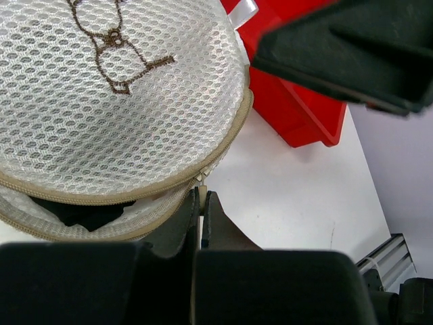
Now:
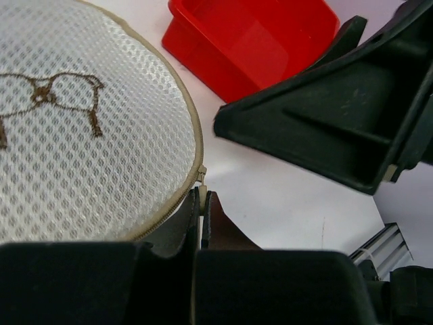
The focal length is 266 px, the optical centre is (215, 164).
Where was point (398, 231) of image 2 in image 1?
[404, 242]
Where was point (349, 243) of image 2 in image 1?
[356, 250]
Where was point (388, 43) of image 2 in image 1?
moved
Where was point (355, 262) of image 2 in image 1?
[361, 270]
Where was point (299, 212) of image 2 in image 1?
[310, 216]
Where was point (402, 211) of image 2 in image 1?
[410, 222]
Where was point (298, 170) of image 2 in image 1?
[311, 173]
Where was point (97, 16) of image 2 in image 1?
out of view
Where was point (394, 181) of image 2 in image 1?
moved
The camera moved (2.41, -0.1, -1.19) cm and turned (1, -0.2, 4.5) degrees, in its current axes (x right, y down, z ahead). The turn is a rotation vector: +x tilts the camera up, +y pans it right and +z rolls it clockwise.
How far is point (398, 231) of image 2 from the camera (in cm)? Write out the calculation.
Same point in image 1: (404, 242)
Lens distortion: small
Without the rotation = (404, 242) rotated by (-1, 0.2, -4.5) degrees = (412, 232)
Parallax in x = 412 − 398 = 14 px
Pixels from centre = 412 − 215 = 197 px
Depth = (focal length × move right − pixels from centre × move ahead) ÷ parallax = (266 × 2.41 − 197 × (-1.19)) ÷ 14 = (641.06 − (-234.43)) ÷ 14 = 875.49 ÷ 14 = 62.5 cm
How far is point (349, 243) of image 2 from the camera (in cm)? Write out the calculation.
Same point in image 1: (356, 250)
Lens distortion: small
Without the rotation = (356, 250) rotated by (-1, 0.2, -4.5) degrees = (365, 244)
Parallax in x = 365 − 349 = 16 px
Pixels from centre = 365 − 215 = 150 px
Depth = (focal length × move right − pixels from centre × move ahead) ÷ parallax = (266 × 2.41 − 150 × (-1.19)) ÷ 16 = (641.06 − (-178.5)) ÷ 16 = 819.56 ÷ 16 = 51.2 cm
